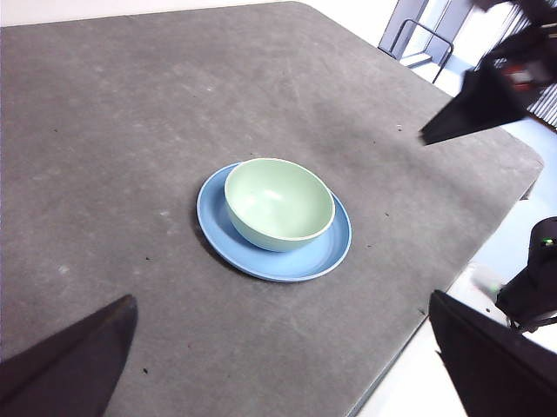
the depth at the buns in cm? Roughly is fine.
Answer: This photo doesn't show any buns.
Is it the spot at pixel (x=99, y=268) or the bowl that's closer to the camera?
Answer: The spot at pixel (x=99, y=268)
